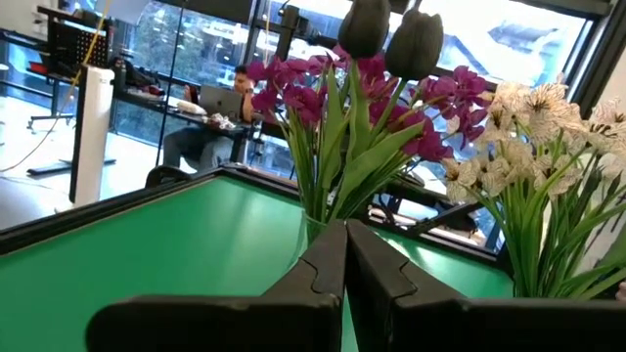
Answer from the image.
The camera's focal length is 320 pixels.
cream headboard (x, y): not in view
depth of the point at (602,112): 21 cm
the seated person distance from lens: 261 cm
